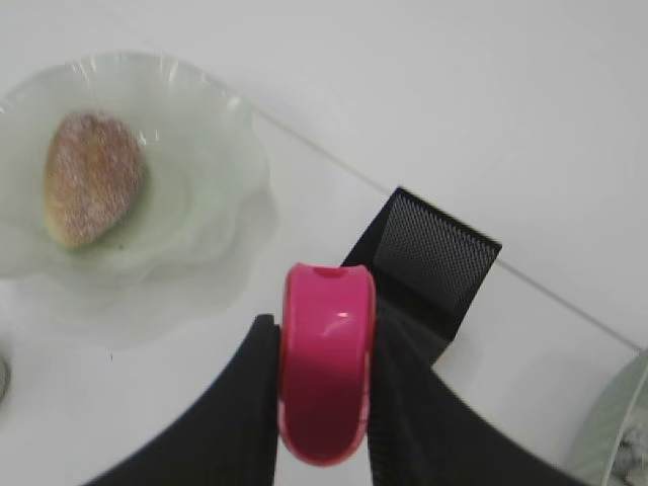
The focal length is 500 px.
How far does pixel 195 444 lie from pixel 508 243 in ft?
1.297

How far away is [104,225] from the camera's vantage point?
369 mm

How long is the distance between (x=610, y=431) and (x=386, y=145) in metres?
0.287

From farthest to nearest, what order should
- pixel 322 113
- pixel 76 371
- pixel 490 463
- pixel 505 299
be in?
pixel 322 113 → pixel 505 299 → pixel 76 371 → pixel 490 463

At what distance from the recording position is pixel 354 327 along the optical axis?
102 millimetres

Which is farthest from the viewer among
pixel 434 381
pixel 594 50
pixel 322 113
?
pixel 594 50

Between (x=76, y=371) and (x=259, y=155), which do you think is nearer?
(x=76, y=371)

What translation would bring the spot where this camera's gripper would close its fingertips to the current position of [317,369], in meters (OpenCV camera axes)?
(-0.001, 0.004, -0.020)

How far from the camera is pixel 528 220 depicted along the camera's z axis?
0.437 metres

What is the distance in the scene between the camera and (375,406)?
95 mm

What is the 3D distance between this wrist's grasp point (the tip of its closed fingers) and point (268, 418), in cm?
4.1

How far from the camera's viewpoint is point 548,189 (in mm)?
455

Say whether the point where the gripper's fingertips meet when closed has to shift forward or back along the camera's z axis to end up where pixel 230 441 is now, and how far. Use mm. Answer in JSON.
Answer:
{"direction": "back", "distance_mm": 53}

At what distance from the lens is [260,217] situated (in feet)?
1.374

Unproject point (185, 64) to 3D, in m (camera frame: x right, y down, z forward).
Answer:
(-0.120, -0.136, 0.427)

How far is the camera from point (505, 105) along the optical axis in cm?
50.6

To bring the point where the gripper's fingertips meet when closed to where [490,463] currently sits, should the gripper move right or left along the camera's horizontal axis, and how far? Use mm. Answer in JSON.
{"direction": "right", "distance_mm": 22}

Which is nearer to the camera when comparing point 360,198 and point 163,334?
point 163,334

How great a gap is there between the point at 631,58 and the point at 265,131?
1.369 feet

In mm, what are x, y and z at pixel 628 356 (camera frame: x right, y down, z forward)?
(228, 101, 377)

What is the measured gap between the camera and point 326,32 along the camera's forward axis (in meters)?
0.541

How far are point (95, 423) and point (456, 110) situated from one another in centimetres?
40.8

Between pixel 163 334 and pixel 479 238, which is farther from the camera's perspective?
pixel 163 334

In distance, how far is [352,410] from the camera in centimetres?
10.4

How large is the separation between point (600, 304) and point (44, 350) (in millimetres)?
419

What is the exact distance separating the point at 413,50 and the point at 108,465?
1.530 ft

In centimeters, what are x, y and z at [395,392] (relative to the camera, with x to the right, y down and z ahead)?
(1.1, 2.8, 8.2)
